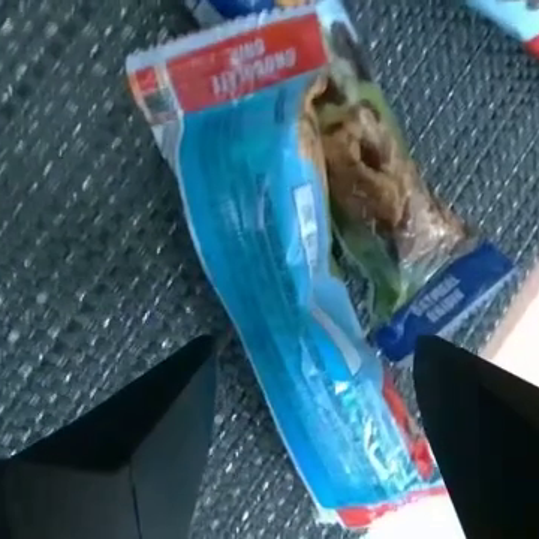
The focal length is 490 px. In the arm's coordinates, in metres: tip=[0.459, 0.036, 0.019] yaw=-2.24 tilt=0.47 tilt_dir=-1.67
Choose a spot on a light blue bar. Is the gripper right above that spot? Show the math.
Light blue bar: pixel (262, 256)
Spot straight below the gripper: (305, 346)
Error right in the image ≈ -0.012 m
Error up in the image ≈ 0.022 m
Image right, in the arm's axes = (cos(yaw), sin(yaw)) = (cos(-2.24), sin(-2.24)) = (-0.620, -0.784)
Image up, in the arm's axes = (-sin(yaw), cos(yaw)) = (0.784, -0.620)
Move = error right × image right + error up × image up = -0.012 × (-0.620, -0.784) + 0.022 × (0.784, -0.620) = (0.025, -0.004) m
Goal = tip + move = (0.459, 0.036) + (0.025, -0.004) = (0.484, 0.032) m
Length of the move = √(0.025² + (-0.004)²) = 0.025 m
Lined up (within 0.02 m)? 0.025 ≥ 0.02, so no
